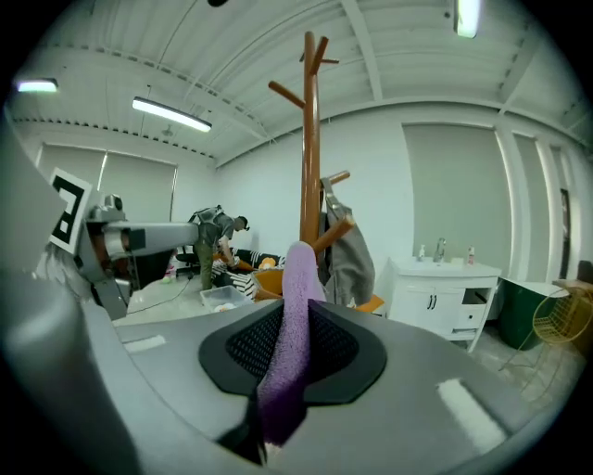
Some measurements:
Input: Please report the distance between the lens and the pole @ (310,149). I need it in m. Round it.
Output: 0.23 m
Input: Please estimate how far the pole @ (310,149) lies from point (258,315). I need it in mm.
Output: 251 mm
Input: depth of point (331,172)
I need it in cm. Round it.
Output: 179 cm
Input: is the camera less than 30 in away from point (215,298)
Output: no
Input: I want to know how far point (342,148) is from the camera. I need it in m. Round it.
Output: 1.70 m
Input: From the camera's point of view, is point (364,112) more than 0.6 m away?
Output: yes
